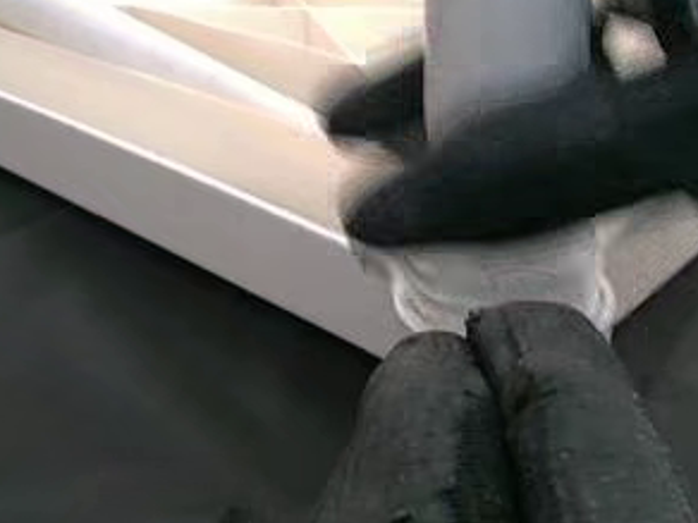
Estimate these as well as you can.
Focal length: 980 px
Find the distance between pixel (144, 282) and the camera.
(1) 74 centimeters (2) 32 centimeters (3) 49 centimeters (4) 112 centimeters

(2) 32 centimeters

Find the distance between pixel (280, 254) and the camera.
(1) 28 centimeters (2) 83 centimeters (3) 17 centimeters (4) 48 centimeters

(1) 28 centimeters

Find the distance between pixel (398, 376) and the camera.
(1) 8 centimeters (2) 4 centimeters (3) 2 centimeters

(1) 8 centimeters

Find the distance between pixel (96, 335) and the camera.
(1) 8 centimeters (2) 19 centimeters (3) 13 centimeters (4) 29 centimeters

(4) 29 centimeters

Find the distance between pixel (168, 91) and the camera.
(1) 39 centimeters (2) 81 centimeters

(1) 39 centimeters

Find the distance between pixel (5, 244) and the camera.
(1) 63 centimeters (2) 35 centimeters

(2) 35 centimeters

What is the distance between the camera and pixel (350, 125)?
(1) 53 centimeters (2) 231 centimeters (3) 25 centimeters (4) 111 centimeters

(3) 25 centimeters

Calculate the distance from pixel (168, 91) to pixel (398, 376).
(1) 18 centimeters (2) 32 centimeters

(2) 32 centimeters

